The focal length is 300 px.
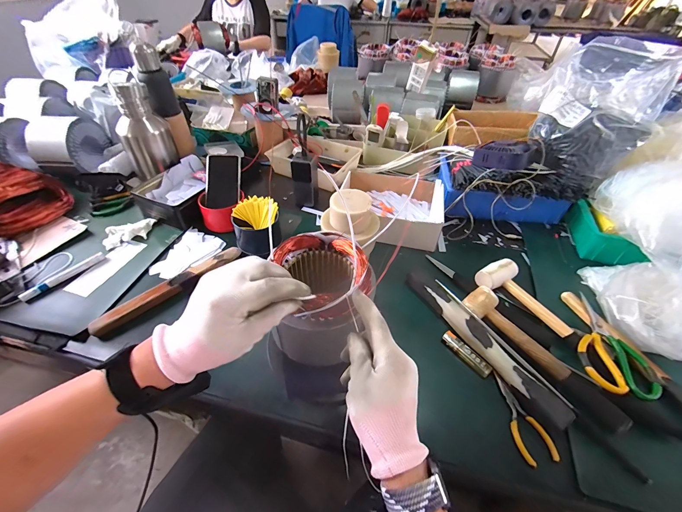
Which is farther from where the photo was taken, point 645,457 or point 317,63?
point 317,63

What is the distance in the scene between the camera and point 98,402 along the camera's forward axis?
26.7cm

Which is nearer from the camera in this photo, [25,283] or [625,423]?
[625,423]

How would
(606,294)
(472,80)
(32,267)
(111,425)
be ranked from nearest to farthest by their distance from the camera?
1. (111,425)
2. (606,294)
3. (32,267)
4. (472,80)

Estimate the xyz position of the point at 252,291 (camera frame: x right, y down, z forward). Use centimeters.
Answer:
(-8.0, 3.2, 26.7)

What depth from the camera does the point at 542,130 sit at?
0.692 meters

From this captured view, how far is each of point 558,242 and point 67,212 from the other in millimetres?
1194

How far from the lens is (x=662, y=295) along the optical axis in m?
0.533

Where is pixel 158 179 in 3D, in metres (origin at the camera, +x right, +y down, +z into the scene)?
(-0.459, -0.193, 0.748)

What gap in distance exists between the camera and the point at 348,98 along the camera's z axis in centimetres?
105.1

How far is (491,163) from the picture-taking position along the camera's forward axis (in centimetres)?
69.2

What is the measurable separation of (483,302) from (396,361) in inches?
11.90

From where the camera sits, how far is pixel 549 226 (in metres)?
0.732

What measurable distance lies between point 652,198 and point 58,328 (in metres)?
1.075

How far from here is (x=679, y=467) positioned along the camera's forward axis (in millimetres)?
377

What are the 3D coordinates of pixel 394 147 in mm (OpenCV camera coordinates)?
(162, -330, 908)

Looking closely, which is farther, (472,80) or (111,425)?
(472,80)

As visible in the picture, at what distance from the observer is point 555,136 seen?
0.675m

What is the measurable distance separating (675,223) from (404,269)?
0.443m

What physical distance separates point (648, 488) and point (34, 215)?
1.220 metres

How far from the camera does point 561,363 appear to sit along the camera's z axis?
45.4 cm

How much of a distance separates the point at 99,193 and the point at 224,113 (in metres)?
0.426

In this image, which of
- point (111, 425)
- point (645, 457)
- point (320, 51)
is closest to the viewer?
point (111, 425)
